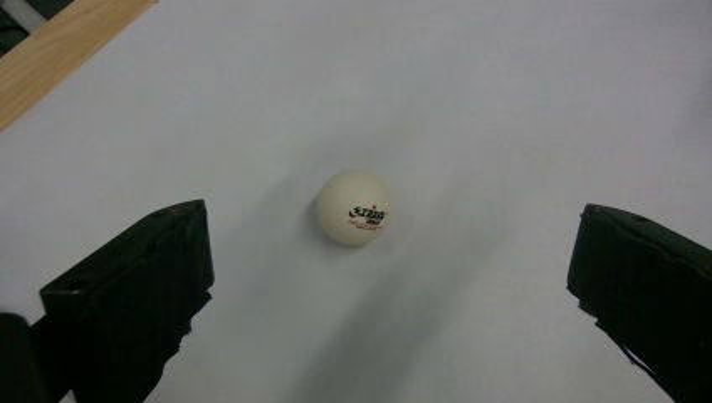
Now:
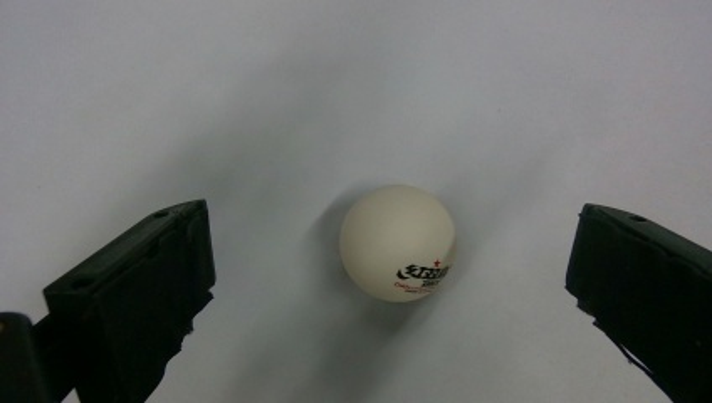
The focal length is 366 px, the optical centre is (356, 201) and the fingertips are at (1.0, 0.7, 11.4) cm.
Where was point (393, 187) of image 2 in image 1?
[350, 172]
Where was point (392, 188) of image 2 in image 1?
[351, 170]
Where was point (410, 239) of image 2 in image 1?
[357, 195]
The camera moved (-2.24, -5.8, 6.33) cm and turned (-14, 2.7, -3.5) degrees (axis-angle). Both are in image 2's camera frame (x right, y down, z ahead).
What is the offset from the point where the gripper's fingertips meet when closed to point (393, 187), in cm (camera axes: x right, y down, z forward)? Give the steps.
Match in image 1: (350, 172)
Lens distortion: small
Corrected for the turn = (350, 172) rotated by (14, -2.7, 3.5) degrees = (337, 77)
Shift in y = 77 − 187 = -110 px
Pixels from centre = 77 − 201 = -124 px
Depth = (focal length × move down − pixels from centre × move ahead) / shift = (366 × (-5.8) − (-124) × 6.33) / (-110) = (-2122.8 − (-784.92)) / (-110) = -1337.88 / (-110) = 12.2 cm
Right of the camera = (x − centre x) × depth / focal length = (393 − 356) × 12.2 / 366 = 1.2 cm
Down from the camera = (y − centre y) × depth / focal length = (187 − 201) × 12.2 / 366 = -0.5 cm
From the fingertips = (right, down, depth) − fingertips = (1.2, -0.5, 12.2) − (1.0, 0.7, 11.4) = (0.2, -1.2, 0.8) cm
Between the fingers? maybe
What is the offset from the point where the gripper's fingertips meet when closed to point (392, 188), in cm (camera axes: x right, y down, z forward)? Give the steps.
Match in image 1: (351, 170)
Lens distortion: small
Corrected for the turn = (351, 170) rotated by (14, -2.7, 3.5) degrees = (338, 75)
Shift in y = 75 − 188 = -113 px
Pixels from centre = 75 − 201 = -126 px
Depth = (focal length × move down − pixels from centre × move ahead) / shift = (366 × (-5.8) − (-126) × 6.33) / (-113) = (-2122.8 − (-797.58)) / (-113) = -1325.22 / (-113) = 11.7 cm
Right of the camera = (x − centre x) × depth / focal length = (392 − 356) × 11.7 / 366 = 1.2 cm
Down from the camera = (y − centre y) × depth / focal length = (188 − 201) × 11.7 / 366 = -0.4 cm
From the fingertips = (right, down, depth) − fingertips = (1.2, -0.4, 11.7) − (1.0, 0.7, 11.4) = (0.2, -1.1, 0.3) cm
Between the fingers? maybe
